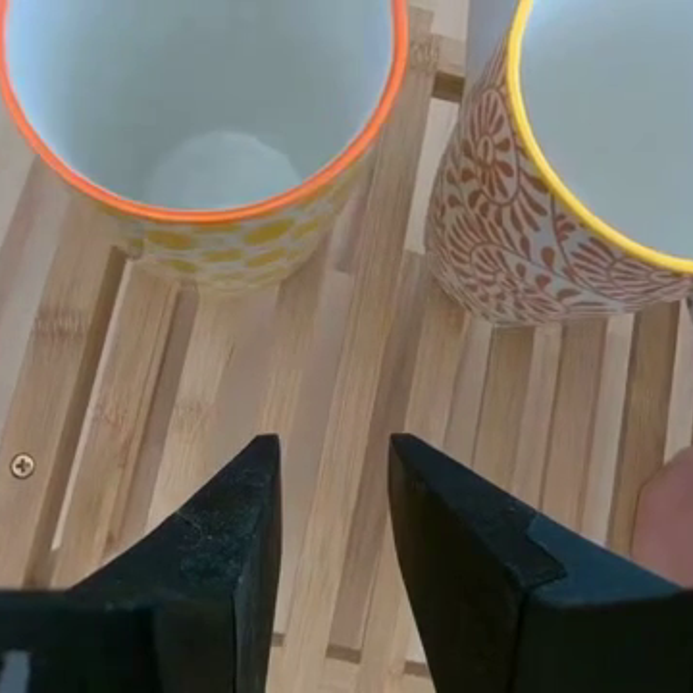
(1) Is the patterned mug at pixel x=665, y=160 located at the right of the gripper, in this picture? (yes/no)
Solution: Yes
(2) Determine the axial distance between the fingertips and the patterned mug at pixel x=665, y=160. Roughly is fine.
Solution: 6 centimetres
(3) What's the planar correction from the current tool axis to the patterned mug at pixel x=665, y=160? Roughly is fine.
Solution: 8 centimetres right, 5 centimetres up
